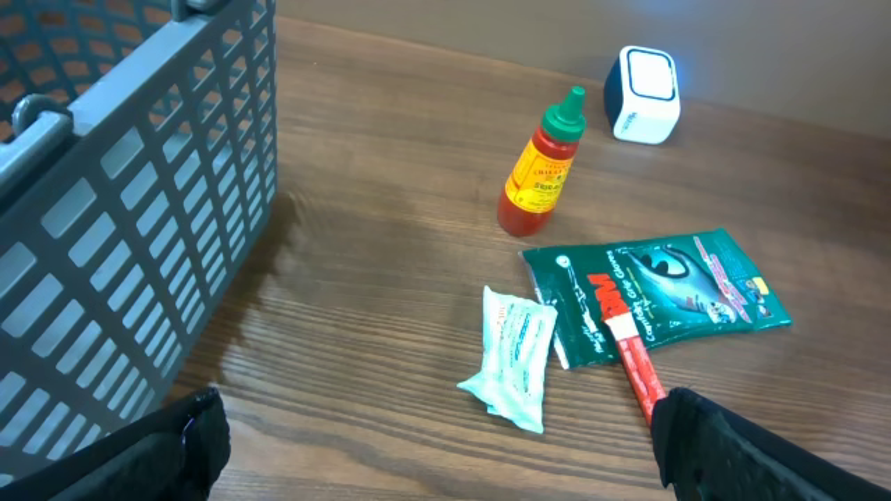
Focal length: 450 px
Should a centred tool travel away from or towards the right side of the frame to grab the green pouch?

Towards.

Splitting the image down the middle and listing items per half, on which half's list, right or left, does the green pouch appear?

Right.

